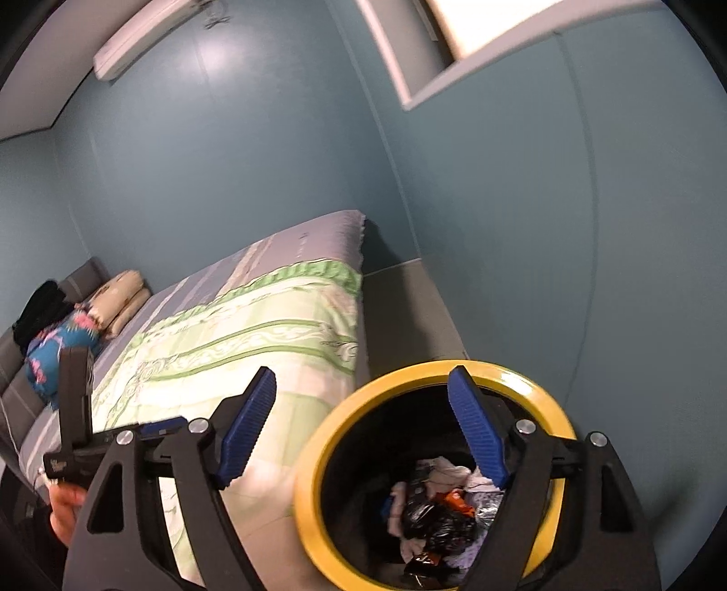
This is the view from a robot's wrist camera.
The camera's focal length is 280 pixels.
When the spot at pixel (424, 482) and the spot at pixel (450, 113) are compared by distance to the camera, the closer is the spot at pixel (424, 482).
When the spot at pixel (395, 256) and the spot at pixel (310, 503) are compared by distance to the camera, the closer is the spot at pixel (310, 503).
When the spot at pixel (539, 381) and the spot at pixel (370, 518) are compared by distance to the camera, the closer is the spot at pixel (370, 518).
